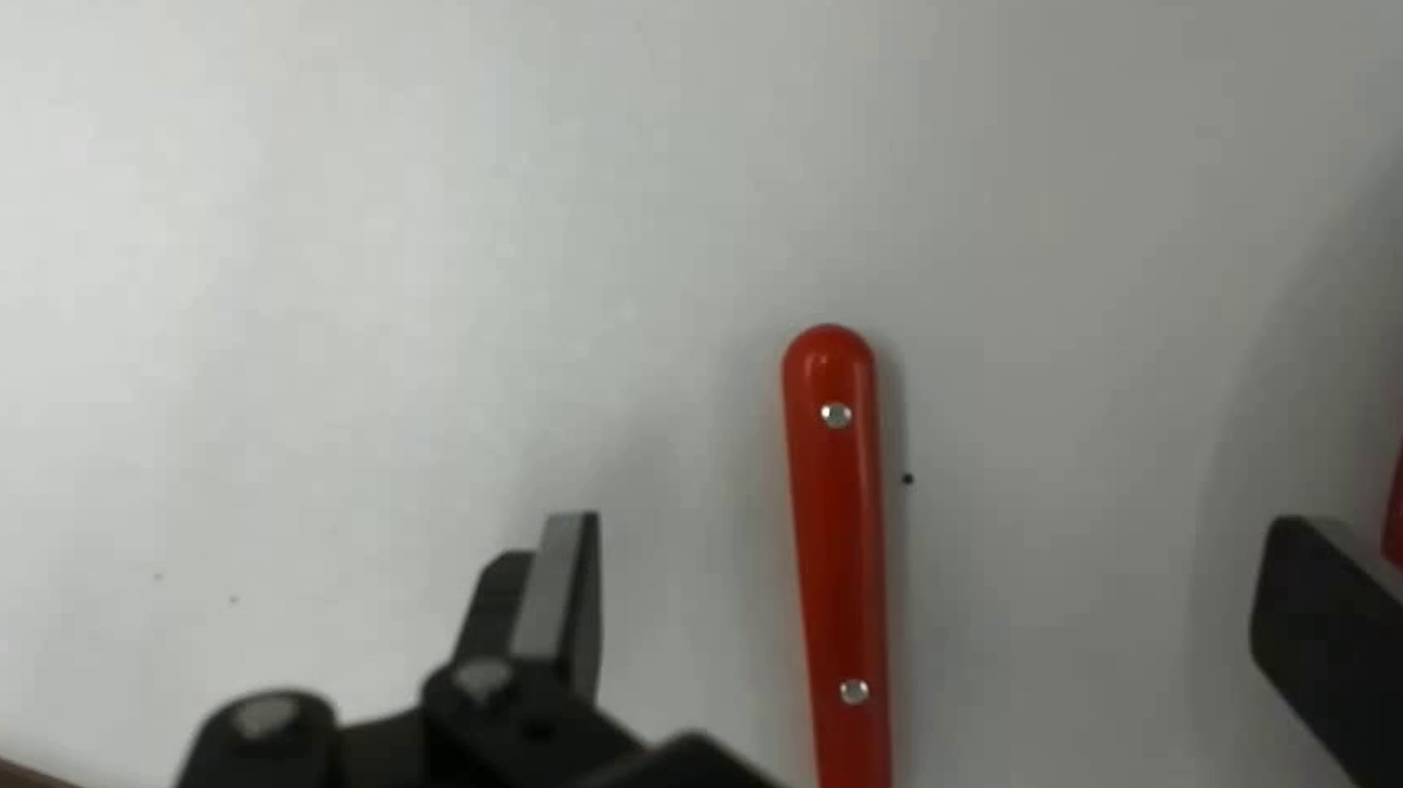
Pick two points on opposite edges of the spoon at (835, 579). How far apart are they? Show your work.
Actual span ≈ 1.6 cm
Endpoints: (799, 581), (886, 577)
Span in pixels = √((886 - 799)² + (581 - 577)²) = 87 px
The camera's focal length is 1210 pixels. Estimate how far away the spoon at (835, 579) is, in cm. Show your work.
Depth = focal length × actual span / span in pixels = 1210 × 1.6 / 87 = 22.3 cm
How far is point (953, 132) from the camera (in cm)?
23.3
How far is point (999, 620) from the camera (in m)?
0.235
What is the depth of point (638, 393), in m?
0.234
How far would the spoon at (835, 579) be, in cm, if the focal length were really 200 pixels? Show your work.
Depth = focal length × actual span / span in pixels = 200 × 1.6 / 87 = 3.7 cm
